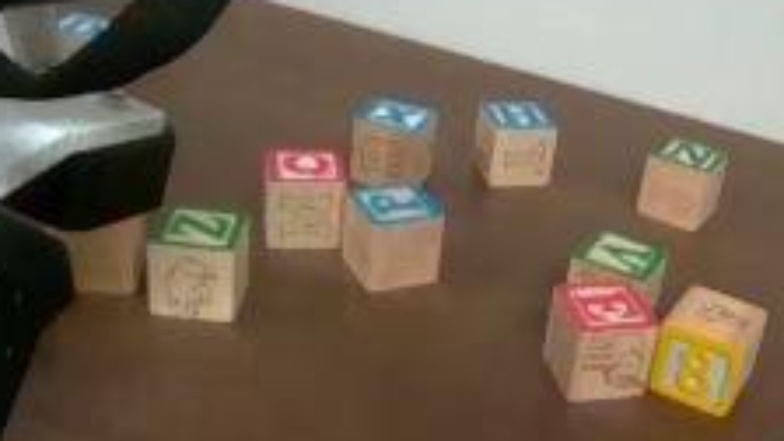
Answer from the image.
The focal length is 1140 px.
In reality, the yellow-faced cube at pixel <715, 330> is 3 centimeters wide.
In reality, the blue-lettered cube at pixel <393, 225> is 4 centimeters wide.
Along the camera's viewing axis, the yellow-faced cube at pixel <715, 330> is 40 centimeters out.
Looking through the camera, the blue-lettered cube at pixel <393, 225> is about 43 centimeters away.
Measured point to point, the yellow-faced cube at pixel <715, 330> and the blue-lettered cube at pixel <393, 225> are 13 centimeters apart.
